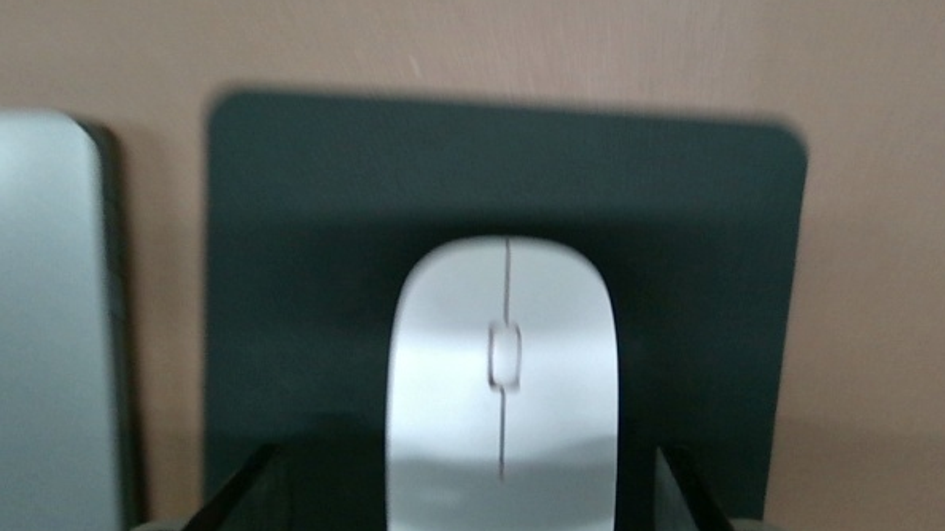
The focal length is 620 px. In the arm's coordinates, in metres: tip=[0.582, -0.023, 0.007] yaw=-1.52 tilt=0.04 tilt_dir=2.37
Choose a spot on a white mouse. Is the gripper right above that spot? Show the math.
White mouse: pixel (505, 430)
Where the gripper would land: (475, 460)
Gap right in the picture ≈ 0.009 m
Gap up in the picture ≈ 0.014 m
Picture right, in the arm's axes = (cos(yaw), sin(yaw)) = (cos(-1.52), sin(-1.52)) = (0.051, -0.999)
Picture up, in the arm's axes = (-sin(yaw), cos(yaw)) = (0.999, 0.051)
Move = gap right * picture right + gap up * picture up = 0.009 * (0.051, -0.999) + 0.014 * (0.999, 0.051) = (0.014, -0.008) m
Target = tip + move = (0.582, -0.023) + (0.014, -0.008) = (0.596, -0.031) m
Length of the move = sqrt(0.014^2 + (-0.008)^2) = 0.016 m
Lined up (within 0.02 m)? 0.016 < 0.02, so yes
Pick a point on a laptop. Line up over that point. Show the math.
Laptop: pixel (56, 334)
Where the gripper would land: (475, 460)
Gap right in the picture ≈ -0.110 m
Gap up in the picture ≈ 0.036 m
Picture right, in the arm's axes = (cos(yaw), sin(yaw)) = (cos(-1.52), sin(-1.52)) = (0.051, -0.999)
Picture up, in the arm's axes = (-sin(yaw), cos(yaw)) = (0.999, 0.051)
Move = gap right * picture right + gap up * picture up = -0.110 * (0.051, -0.999) + 0.036 * (0.999, 0.051) = (0.030, 0.112) m
Target = tip + move = (0.582, -0.023) + (0.030, 0.112) = (0.612, 0.089) m
Length of the move = sqrt(0.030^2 + 0.112^2) = 0.116 m
Lined up to begin with (within 0.02 m)? 0.116 >= 0.02, so no
